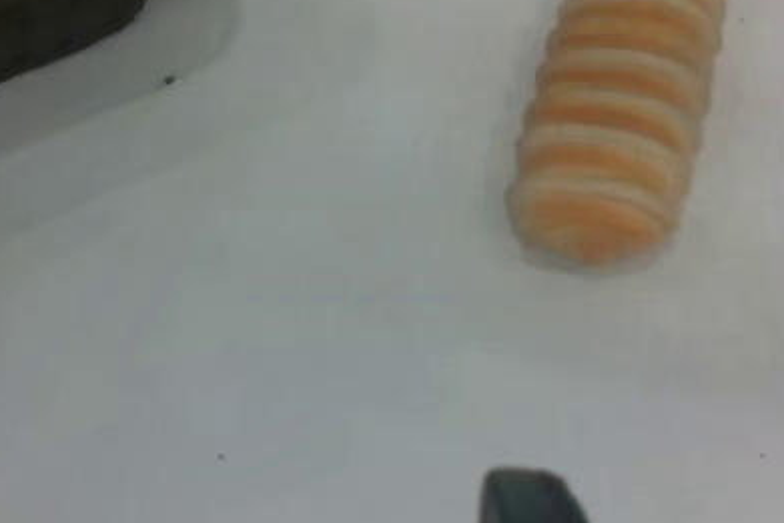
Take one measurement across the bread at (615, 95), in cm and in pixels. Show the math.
True size ≈ 6.5 cm
Endpoints: (535, 76), (705, 116)
Size in the image = √((705 - 535)² + (116 - 76)²) = 175 px
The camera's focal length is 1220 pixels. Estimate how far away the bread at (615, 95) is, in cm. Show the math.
Distance from the camera = focal length · true size / size in the image = 1220 · 6.5 / 175 = 45.3 cm
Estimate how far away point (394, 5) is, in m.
0.53
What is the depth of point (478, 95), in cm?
50.8
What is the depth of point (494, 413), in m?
0.45
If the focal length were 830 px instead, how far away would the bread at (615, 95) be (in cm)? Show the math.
Distance from the camera = focal length · true size / size in the image = 830 · 6.5 / 175 = 30.8 cm
